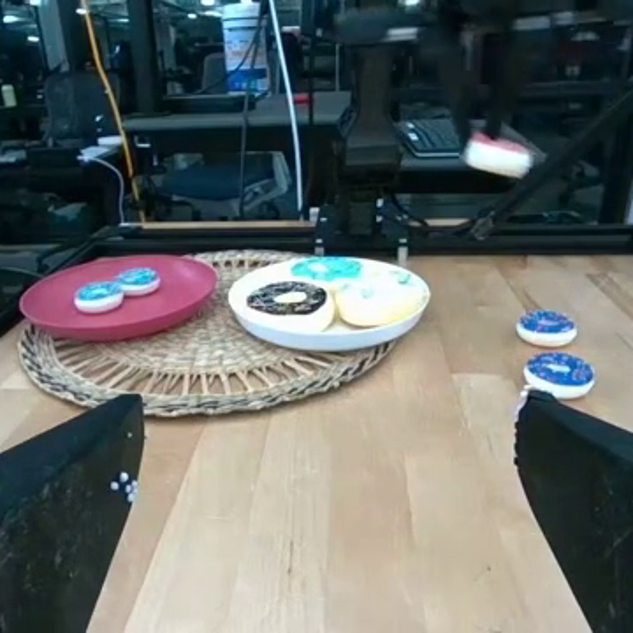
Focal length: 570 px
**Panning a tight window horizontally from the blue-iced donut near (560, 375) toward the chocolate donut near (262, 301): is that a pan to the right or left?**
left

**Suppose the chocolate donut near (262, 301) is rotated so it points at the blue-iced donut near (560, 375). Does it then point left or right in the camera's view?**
right

